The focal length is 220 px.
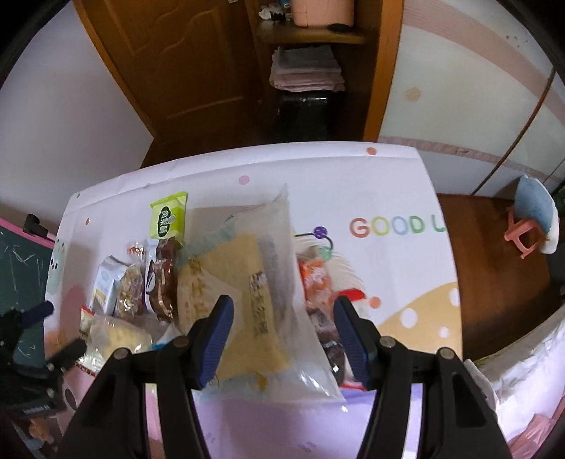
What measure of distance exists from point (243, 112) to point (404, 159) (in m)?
1.23

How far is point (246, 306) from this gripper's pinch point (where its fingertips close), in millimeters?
25

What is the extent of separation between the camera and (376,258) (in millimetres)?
181

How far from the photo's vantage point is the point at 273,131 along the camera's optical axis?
1.09 m

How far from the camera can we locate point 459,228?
83.8 cm

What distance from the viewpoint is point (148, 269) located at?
0.584 ft

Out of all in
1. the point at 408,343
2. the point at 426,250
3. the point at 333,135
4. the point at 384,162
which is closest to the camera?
the point at 408,343

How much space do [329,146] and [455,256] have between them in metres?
0.97

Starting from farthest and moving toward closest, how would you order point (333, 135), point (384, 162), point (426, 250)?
point (333, 135) > point (384, 162) > point (426, 250)

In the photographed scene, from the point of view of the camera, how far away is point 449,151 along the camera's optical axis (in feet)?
2.01

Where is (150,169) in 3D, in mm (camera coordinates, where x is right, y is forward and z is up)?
(-194, 261, 108)

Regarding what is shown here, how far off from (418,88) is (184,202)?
0.66 m

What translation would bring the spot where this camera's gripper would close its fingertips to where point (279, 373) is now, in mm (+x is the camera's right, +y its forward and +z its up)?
(-4, -15, -43)

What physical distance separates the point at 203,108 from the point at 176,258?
1303 mm

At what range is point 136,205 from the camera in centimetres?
24.0

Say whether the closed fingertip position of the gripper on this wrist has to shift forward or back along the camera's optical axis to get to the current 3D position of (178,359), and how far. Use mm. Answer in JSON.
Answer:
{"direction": "back", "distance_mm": 70}

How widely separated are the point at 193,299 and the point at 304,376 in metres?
0.10

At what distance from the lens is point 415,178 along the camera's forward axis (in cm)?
20.6

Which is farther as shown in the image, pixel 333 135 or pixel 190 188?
pixel 333 135

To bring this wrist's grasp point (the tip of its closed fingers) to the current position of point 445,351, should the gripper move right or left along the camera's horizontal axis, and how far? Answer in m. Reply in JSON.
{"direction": "right", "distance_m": 0.061}

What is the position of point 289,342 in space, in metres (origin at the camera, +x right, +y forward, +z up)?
(0.004, 0.122, -0.061)

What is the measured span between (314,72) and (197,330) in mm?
892

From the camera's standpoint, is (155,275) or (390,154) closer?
(155,275)

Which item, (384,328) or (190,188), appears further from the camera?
(190,188)

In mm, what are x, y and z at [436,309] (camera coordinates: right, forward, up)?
(141, 155, -61)

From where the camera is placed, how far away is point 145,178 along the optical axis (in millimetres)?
257

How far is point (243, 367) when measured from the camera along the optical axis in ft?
0.39
